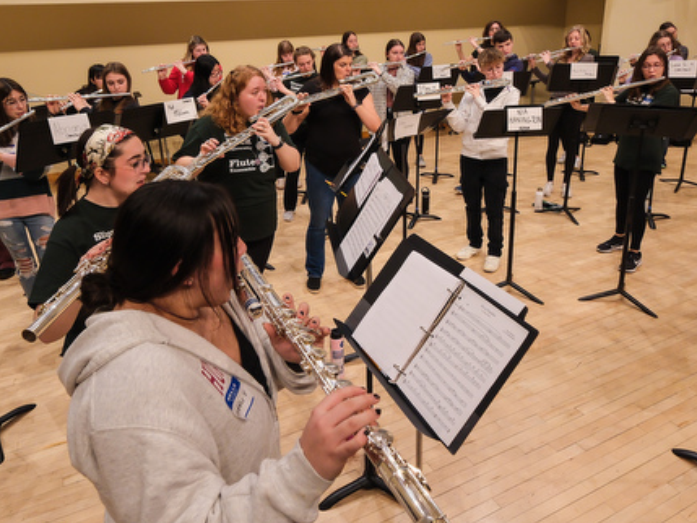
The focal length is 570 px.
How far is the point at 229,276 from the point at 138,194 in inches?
9.5

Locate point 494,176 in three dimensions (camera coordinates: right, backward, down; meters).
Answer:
(1.04, -4.03, -0.61)

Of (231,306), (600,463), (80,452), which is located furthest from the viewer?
(600,463)

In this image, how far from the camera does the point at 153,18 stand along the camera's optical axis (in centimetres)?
705

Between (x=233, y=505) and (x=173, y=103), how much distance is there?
3892 mm

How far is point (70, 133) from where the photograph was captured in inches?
144

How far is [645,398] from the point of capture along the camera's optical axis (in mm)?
2974

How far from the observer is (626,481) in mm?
2487

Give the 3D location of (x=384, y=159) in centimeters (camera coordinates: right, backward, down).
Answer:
(14, -218, -40)

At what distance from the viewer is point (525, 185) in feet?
21.1

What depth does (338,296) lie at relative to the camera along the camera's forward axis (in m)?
4.07

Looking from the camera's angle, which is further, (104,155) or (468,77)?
(468,77)

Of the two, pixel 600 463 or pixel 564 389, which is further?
pixel 564 389

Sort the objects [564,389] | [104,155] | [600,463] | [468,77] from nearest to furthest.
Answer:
[104,155] < [600,463] < [564,389] < [468,77]

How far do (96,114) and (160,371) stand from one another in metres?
3.88

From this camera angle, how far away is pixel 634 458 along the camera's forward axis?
8.53 ft

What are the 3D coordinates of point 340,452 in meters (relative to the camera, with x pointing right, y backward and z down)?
(-0.01, -0.95, 0.30)

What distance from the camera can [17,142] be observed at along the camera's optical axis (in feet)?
11.4

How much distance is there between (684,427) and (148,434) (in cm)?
271

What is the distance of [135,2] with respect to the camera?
21.6 feet

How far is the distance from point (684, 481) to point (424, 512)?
1.99 m

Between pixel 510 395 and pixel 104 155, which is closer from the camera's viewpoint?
pixel 104 155

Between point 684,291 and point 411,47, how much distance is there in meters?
4.44
